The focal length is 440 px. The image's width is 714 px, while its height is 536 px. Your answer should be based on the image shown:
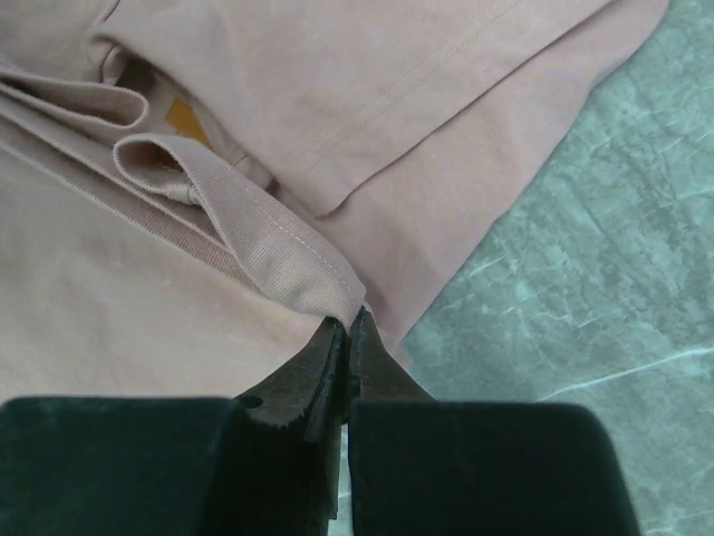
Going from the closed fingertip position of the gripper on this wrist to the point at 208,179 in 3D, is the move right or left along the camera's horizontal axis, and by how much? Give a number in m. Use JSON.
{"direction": "left", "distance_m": 0.040}

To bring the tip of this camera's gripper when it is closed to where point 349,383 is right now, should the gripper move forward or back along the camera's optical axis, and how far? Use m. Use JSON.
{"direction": "back", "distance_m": 0.064}

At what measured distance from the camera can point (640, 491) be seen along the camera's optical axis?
0.229 meters

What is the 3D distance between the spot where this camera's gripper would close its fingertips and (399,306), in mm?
54

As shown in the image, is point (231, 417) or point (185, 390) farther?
point (185, 390)

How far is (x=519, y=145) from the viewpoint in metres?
0.186

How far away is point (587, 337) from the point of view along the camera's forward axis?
21.0cm

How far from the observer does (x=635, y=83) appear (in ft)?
0.608

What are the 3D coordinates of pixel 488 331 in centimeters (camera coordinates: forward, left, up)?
(20.9, -5.8, -3.1)

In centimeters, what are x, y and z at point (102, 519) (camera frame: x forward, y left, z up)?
(2.9, 1.7, -1.7)

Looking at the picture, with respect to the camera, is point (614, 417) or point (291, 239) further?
point (614, 417)

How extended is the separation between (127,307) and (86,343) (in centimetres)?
2.6

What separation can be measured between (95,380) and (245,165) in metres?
0.121

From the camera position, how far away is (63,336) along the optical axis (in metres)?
0.193

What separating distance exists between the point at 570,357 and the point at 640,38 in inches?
5.53

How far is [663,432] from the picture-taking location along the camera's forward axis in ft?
0.726

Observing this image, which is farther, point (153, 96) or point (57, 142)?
point (153, 96)

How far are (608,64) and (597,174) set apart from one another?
0.045 meters

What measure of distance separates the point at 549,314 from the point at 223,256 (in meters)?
0.149

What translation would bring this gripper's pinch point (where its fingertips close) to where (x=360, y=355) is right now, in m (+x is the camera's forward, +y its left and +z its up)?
(-0.049, -0.004, -0.002)

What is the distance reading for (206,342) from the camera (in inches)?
7.75

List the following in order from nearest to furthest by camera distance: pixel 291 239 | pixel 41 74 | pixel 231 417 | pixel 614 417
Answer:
1. pixel 231 417
2. pixel 291 239
3. pixel 41 74
4. pixel 614 417

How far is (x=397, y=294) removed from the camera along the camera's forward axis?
19.8 cm

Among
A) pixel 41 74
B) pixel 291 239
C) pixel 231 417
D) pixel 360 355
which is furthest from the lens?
pixel 41 74

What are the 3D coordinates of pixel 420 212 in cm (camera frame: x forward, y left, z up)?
(19.2, -2.4, 2.3)

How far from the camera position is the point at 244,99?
0.176 metres

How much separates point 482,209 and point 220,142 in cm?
11.5
